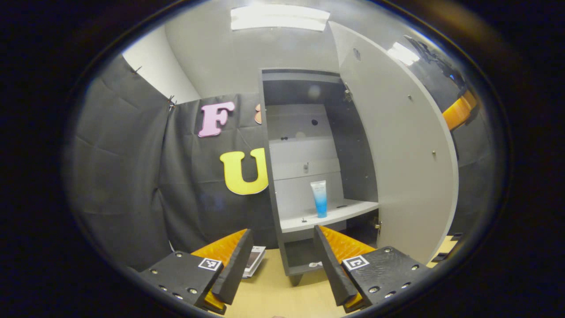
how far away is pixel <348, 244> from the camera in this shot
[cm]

Around 9.3 centimeters.

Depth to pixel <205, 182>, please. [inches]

It's roughly 34.7 inches from the lens.

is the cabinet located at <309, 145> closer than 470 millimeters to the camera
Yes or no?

No.

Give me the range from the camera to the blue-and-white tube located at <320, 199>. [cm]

Approximately 46.2 centimeters.

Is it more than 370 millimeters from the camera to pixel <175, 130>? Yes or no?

Yes.

